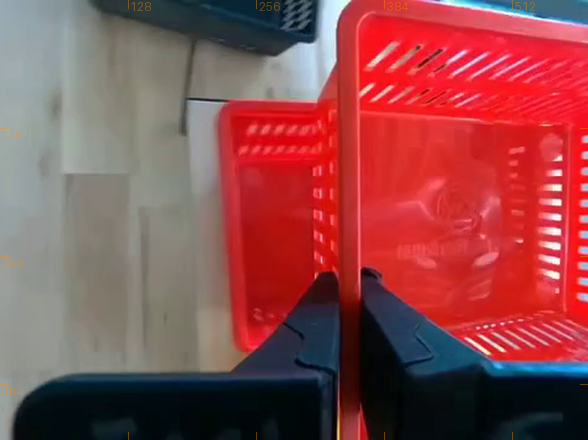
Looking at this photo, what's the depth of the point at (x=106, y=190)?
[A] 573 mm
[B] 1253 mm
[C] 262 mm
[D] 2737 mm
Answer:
C
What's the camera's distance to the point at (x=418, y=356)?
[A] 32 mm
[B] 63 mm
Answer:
B
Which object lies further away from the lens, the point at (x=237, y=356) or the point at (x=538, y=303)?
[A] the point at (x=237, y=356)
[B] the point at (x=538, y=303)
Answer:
A
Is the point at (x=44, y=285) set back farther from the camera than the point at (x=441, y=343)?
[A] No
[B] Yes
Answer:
B
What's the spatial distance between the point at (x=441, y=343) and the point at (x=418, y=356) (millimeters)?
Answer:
7 mm
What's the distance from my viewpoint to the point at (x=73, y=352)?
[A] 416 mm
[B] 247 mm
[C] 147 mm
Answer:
B
